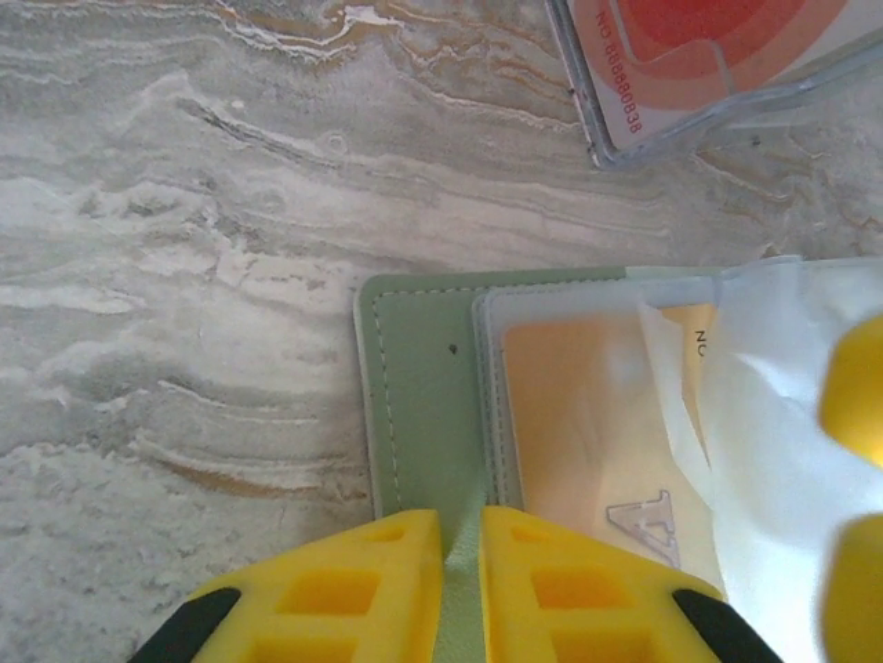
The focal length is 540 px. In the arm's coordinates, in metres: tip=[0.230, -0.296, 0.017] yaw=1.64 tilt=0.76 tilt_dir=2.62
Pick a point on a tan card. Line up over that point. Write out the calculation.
Tan card: at (580, 415)
Going straight down, the gripper lands at: (450, 534)
Gap right in the image ≈ 0.026 m
Gap up in the image ≈ 0.021 m
Image right, in the arm's axes = (cos(yaw), sin(yaw)) = (cos(1.64), sin(1.64)) = (-0.069, 0.998)
Image up, in the arm's axes = (-sin(yaw), cos(yaw)) = (-0.998, -0.069)
Move = gap right × image right + gap up × image up = 0.026 × (-0.069, 0.998) + 0.021 × (-0.998, -0.069) = (-0.023, 0.024) m
New position = tip + move = (0.230, -0.296) + (-0.023, 0.024) = (0.207, -0.272) m
Length of the move = √((-0.023)² + 0.024²) = 0.033 m
Lined up before the move (within 0.02 m)? 0.033 ≥ 0.02, so no
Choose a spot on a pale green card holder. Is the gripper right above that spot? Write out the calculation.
Pale green card holder: at (414, 399)
Going straight down, the gripper lands at: (450, 534)
Gap right in the image ≈ -0.006 m
Gap up in the image ≈ 0.023 m
Image right, in the arm's axes = (cos(yaw), sin(yaw)) = (cos(1.64), sin(1.64)) = (-0.069, 0.998)
Image up, in the arm's axes = (-sin(yaw), cos(yaw)) = (-0.998, -0.069)
Move = gap right × image right + gap up × image up = -0.006 × (-0.069, 0.998) + 0.023 × (-0.998, -0.069) = (-0.023, -0.008) m
New position = tip + move = (0.230, -0.296) + (-0.023, -0.008) = (0.207, -0.304) m
Length of the move = √((-0.023)² + (-0.008)²) = 0.024 m
Lined up (within 0.02 m)? 0.024 ≥ 0.02, so no
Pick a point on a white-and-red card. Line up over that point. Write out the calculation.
White-and-red card: at (691, 57)
Going straight down, the gripper lands at: (450, 534)
Gap right in the image ≈ 0.041 m
Gap up in the image ≈ 0.090 m
Image right, in the arm's axes = (cos(yaw), sin(yaw)) = (cos(1.64), sin(1.64)) = (-0.069, 0.998)
Image up, in the arm's axes = (-sin(yaw), cos(yaw)) = (-0.998, -0.069)
Move = gap right × image right + gap up × image up = 0.041 × (-0.069, 0.998) + 0.090 × (-0.998, -0.069) = (-0.093, 0.035) m
New position = tip + move = (0.230, -0.296) + (-0.093, 0.035) = (0.137, -0.261) m
Length of the move = √((-0.093)² + 0.035²) = 0.099 m
Lined up before the move (within 0.02 m)? 0.099 ≥ 0.02, so no
